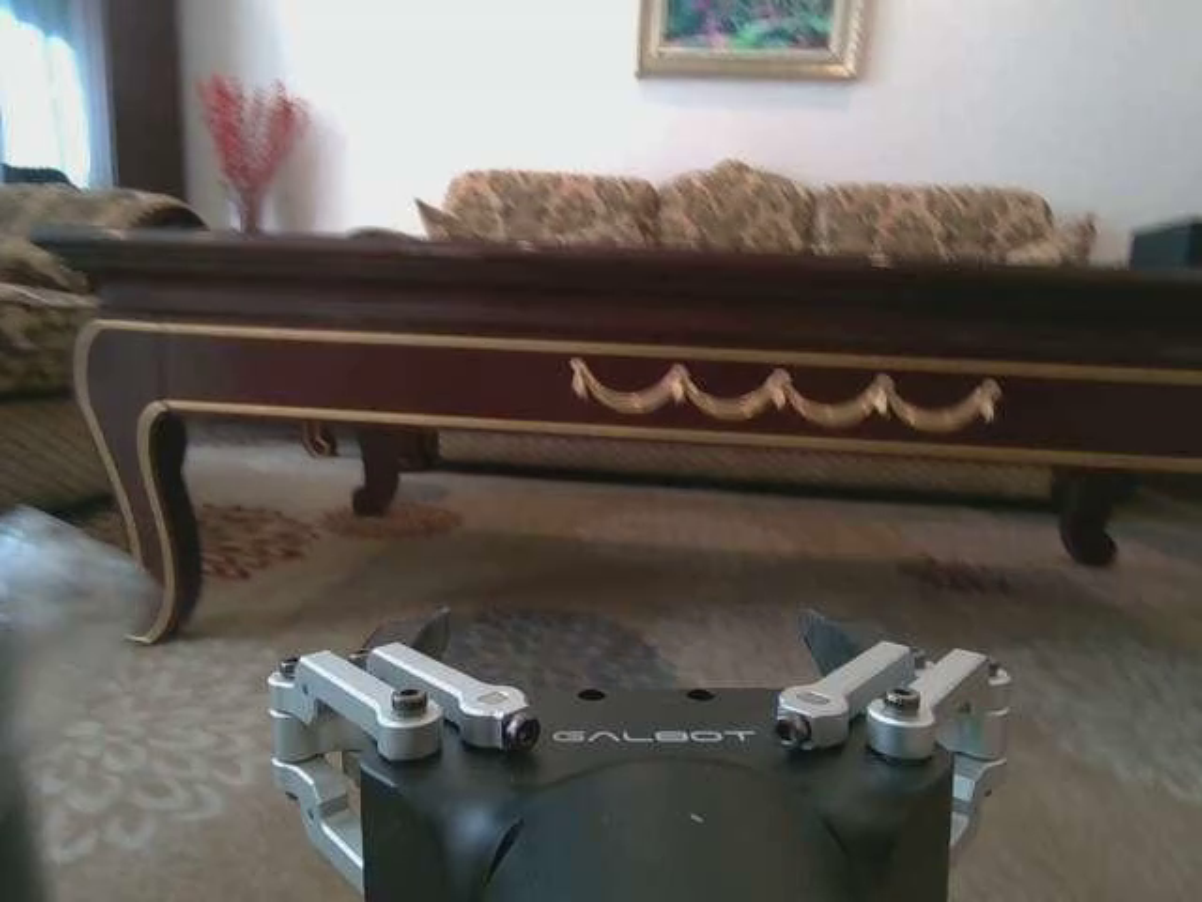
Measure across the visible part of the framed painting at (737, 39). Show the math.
Physical size ~ 79.2 cm
Endpoints: (641, 39), (864, 39)
Size in the image = 864 - 641 = 223 px
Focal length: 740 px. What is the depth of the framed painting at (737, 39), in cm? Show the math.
Depth = focal length * physical size / size in the image = 740 * 79.2 / 223 = 262.8 cm
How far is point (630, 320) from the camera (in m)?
0.795
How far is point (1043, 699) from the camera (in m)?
0.890
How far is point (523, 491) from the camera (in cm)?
189.3
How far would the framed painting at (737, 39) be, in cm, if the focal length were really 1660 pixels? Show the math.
Depth = focal length * physical size / size in the image = 1660 * 79.2 / 223 = 589.6 cm
